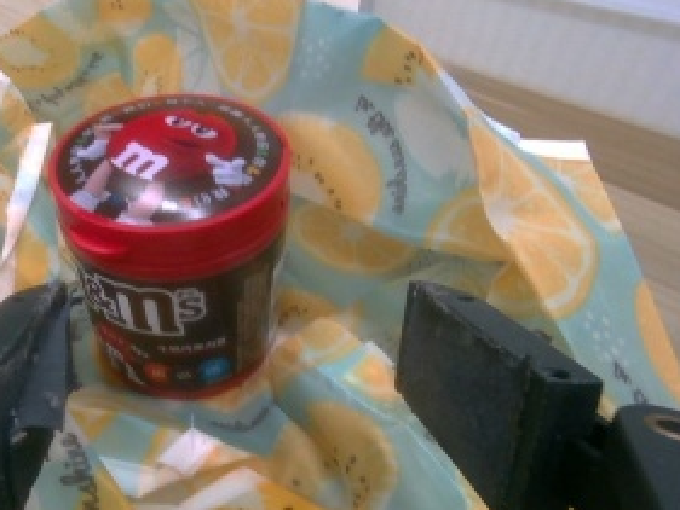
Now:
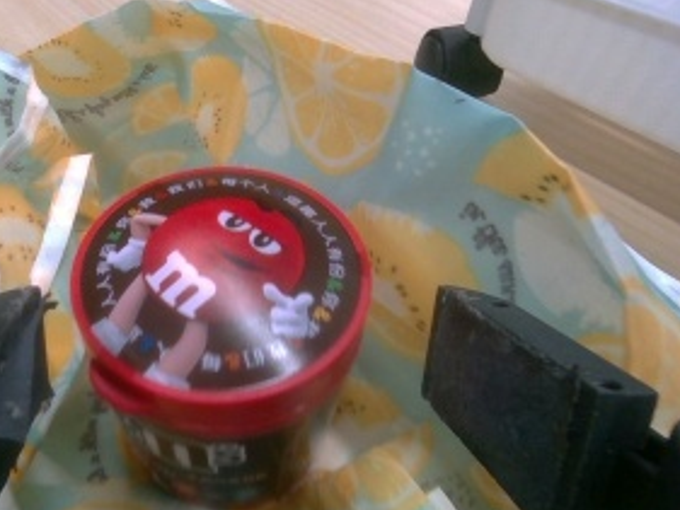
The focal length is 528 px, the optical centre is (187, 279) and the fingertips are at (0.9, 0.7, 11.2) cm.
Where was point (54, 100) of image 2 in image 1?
[14, 83]
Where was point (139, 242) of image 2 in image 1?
[102, 141]
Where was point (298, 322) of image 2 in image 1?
[235, 176]
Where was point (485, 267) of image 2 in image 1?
[380, 148]
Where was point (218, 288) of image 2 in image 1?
[169, 160]
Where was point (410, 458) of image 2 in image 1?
[345, 322]
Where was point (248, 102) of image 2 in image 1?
[183, 66]
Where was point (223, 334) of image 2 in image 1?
[177, 187]
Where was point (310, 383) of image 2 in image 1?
[250, 215]
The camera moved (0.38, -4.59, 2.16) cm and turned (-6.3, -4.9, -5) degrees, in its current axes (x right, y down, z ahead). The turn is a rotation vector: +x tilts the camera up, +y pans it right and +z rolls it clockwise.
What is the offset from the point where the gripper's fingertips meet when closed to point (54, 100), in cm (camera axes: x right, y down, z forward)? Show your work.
Same point in image 1: (14, 83)
Lens distortion: small
Corrected for the turn = (14, 83) rotated by (6.3, 4.9, 5) degrees = (76, 6)
Shift in y = 6 - 100 = -94 px
Pixels from centre = 6 - 279 = -273 px
Depth = (focal length × move down - pixels from centre × move ahead) / shift = (528 × (-4.59) - (-273) × 2.16) / (-94) = (-2423.52 - (-589.68)) / (-94) = -1833.84 / (-94) = 19.5 cm
Right of the camera = (x - centre x) × depth / focal length = (54 - 187) × 19.5 / 528 = -4.9 cm
Down from the camera = (y - centre y) × depth / focal length = (100 - 279) × 19.5 / 528 = -6.6 cm
Offset = (right, down, depth) - fingertips = (-4.9, -6.6, 19.5) - (0.9, 0.7, 11.2) = (-5.8, -7.3, 8.3) cm
Is that point where the fingertips would close? no
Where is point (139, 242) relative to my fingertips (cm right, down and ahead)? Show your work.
Same point in image 1: (102, 141)
Lens distortion: small
Corrected for the turn = (102, 141) rotated by (6.3, 4.9, 5) degrees = (161, 73)
Shift in y = 73 - 242 = -169 px
Pixels from centre = 73 - 279 = -206 px
Depth = (focal length × move down - pixels from centre × move ahead) / shift = (528 × (-4.59) - (-206) × 2.16) / (-169) = (-2423.52 - (-444.96)) / (-169) = -1978.56 / (-169) = 11.7 cm
Right of the camera = (x - centre x) × depth / focal length = (139 - 187) × 11.7 / 528 = -1.1 cm
Down from the camera = (y - centre y) × depth / focal length = (242 - 279) × 11.7 / 528 = -0.8 cm
Offset = (right, down, depth) - fingertips = (-1.1, -0.8, 11.7) - (0.9, 0.7, 11.2) = (-2.0, -1.5, 0.5) cm
Is that point where the fingertips would close? maybe
